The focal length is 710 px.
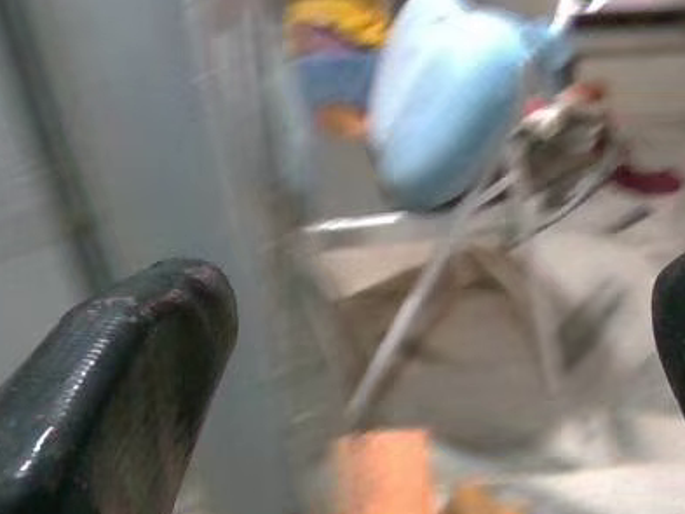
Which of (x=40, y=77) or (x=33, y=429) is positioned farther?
(x=40, y=77)

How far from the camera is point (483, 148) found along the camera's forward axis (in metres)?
0.924

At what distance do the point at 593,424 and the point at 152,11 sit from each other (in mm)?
1138

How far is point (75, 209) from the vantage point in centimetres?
18.4

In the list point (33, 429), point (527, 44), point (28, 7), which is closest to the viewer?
point (33, 429)

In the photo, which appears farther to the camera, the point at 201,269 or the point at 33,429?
the point at 201,269

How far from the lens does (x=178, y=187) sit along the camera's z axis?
18.6 cm

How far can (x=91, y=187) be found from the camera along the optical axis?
18.3 centimetres

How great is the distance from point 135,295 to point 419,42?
1.081 meters

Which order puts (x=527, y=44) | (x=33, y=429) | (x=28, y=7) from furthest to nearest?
(x=527, y=44) > (x=28, y=7) > (x=33, y=429)

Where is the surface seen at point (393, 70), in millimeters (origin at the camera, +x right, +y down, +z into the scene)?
(84, -305, 1167)

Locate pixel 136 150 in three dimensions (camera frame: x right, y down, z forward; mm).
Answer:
(-50, -26, 180)

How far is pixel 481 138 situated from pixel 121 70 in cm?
78.8

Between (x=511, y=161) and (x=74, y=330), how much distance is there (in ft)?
3.140

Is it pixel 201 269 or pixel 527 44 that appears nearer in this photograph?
pixel 201 269

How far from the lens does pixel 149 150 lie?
0.593 ft

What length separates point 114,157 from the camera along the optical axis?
18.0 cm

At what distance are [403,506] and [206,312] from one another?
79.5 centimetres

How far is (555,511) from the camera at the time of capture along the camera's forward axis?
1.011m

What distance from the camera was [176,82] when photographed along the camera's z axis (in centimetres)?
17.6

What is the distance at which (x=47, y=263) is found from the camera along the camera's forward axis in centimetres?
19.0

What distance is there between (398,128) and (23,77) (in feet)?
2.951

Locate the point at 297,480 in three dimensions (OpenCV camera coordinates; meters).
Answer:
(-0.016, 0.079, 0.254)
